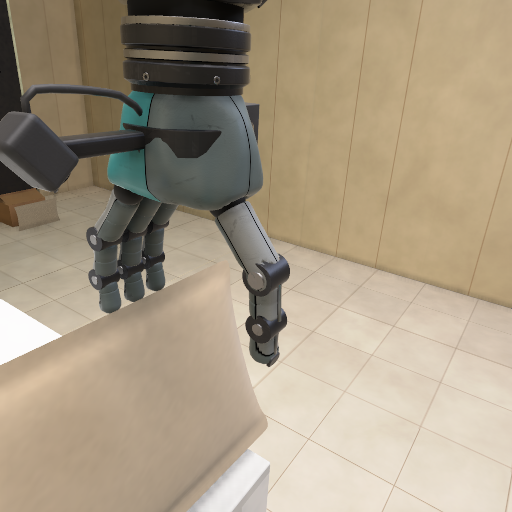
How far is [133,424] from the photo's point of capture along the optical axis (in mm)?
269

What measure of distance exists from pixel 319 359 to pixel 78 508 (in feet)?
5.69

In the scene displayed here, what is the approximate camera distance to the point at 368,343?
2032 millimetres

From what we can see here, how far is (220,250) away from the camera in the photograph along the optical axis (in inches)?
115.97

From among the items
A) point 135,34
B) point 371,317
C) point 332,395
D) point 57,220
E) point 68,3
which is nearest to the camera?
point 135,34

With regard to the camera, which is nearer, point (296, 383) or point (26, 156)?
point (26, 156)

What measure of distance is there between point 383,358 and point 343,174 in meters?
1.25

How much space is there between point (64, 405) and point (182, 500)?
128 millimetres

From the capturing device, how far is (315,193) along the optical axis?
287.6 centimetres

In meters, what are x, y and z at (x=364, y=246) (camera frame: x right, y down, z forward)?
(0.701, -0.061, 2.793)

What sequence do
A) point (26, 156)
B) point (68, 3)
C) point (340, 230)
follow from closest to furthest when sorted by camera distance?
point (26, 156) < point (340, 230) < point (68, 3)

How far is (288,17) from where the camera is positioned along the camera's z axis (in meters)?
2.61

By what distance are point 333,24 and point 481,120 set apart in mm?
985

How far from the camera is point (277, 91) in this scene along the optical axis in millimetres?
2802

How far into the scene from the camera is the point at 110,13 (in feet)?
11.21

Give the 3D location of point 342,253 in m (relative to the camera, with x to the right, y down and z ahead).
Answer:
(0.581, -0.017, 2.901)

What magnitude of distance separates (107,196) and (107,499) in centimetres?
396.5

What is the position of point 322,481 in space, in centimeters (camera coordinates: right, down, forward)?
(20.7, 70.2, 134.5)

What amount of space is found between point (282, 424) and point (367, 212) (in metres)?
1.57

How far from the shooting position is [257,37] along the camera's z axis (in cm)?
276.3

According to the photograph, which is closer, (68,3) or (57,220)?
(57,220)

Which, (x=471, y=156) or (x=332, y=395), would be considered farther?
(x=471, y=156)

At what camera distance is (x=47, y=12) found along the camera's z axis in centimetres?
346.3
